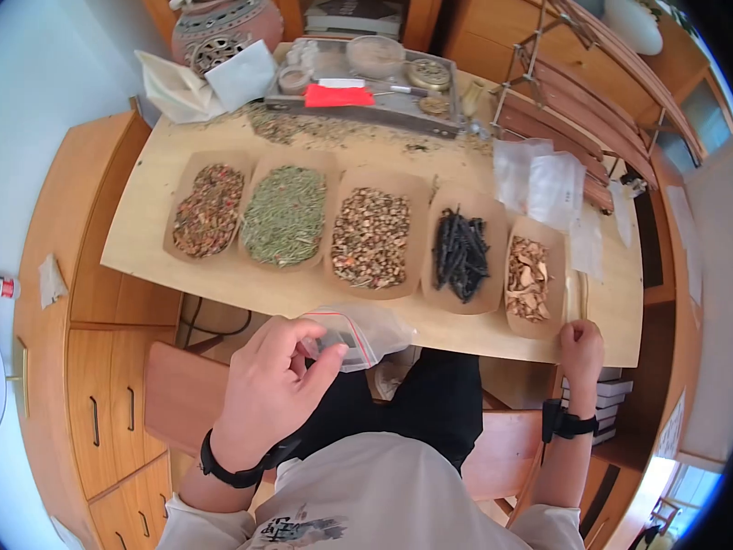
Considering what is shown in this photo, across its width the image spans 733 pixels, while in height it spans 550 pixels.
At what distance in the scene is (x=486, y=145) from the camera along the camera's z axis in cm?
42.1

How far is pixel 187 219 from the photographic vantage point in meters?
0.331

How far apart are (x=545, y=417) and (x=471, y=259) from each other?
0.284 meters

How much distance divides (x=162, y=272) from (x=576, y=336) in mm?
645

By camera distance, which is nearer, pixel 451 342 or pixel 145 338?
pixel 451 342

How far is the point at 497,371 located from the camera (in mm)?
1198

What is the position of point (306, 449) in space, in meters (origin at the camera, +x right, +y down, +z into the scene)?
(-0.093, 0.294, 0.402)

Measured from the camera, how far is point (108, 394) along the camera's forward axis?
529mm

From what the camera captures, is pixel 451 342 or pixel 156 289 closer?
pixel 451 342

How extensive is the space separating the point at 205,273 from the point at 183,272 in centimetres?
3.8

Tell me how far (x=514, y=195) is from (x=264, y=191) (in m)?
0.376

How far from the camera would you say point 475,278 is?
1.200 ft

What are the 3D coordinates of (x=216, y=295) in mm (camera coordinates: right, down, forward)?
(-202, 28, 344)

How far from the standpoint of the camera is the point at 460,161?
0.410 m

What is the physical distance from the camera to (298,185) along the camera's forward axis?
36.6cm

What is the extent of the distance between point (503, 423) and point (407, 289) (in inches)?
22.10

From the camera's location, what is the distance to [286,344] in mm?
199

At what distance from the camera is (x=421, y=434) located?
0.454 meters

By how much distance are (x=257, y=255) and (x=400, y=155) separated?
0.257 metres

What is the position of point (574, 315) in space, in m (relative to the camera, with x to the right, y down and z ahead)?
(0.355, 0.068, 0.379)
